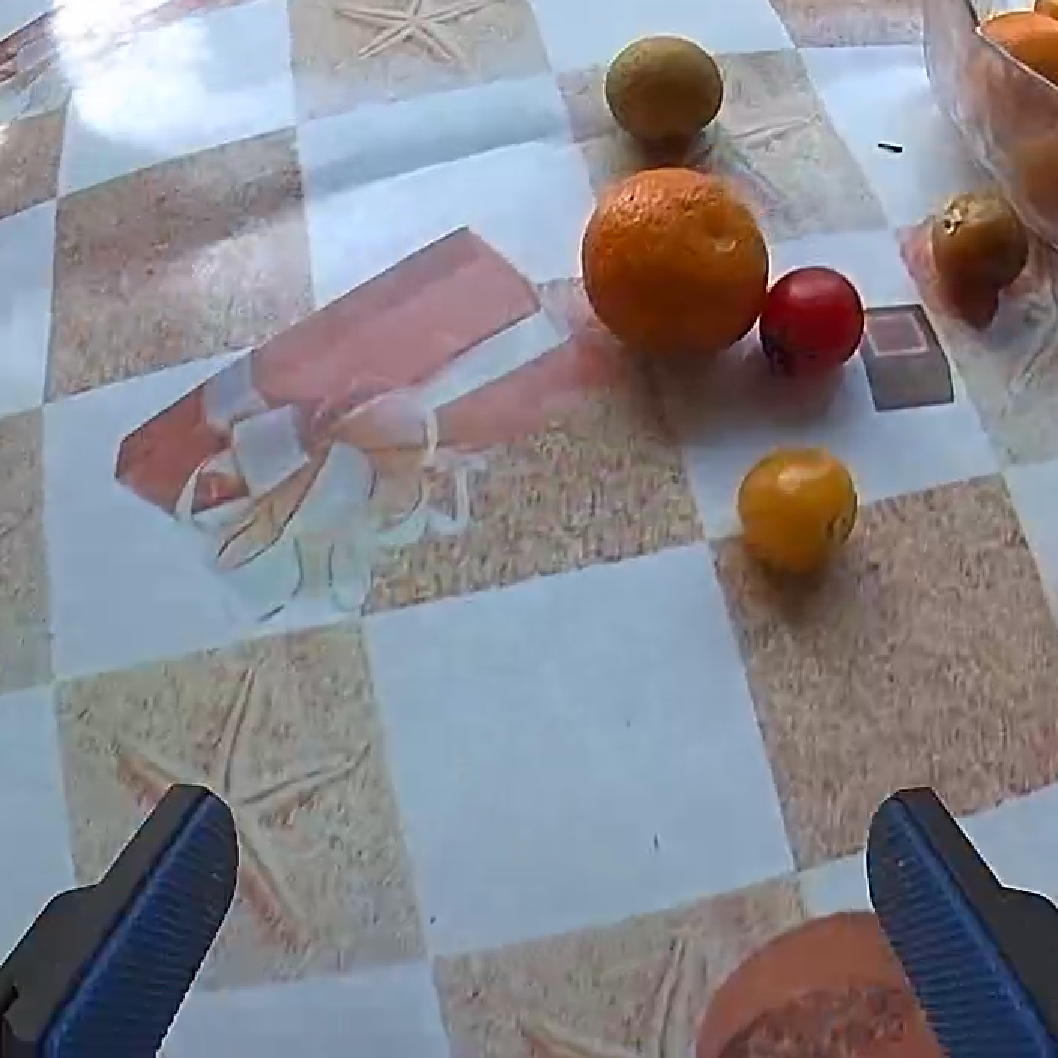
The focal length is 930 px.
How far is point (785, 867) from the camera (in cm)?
15.4
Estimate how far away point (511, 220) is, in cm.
19.9
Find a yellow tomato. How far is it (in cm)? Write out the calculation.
Location: (794, 508)
Endpoints: (756, 565), (832, 455)
Apparent span = sqrt((832 - 756)**2 + (565 - 455)**2) = 134 px
Actual span ~ 2.4 cm
Distance = focal length * actual span / apparent span = 930 * 2.4 / 134 = 16.7 cm
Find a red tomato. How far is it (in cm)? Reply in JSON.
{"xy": [813, 320], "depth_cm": 17.0}
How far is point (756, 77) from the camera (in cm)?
21.4
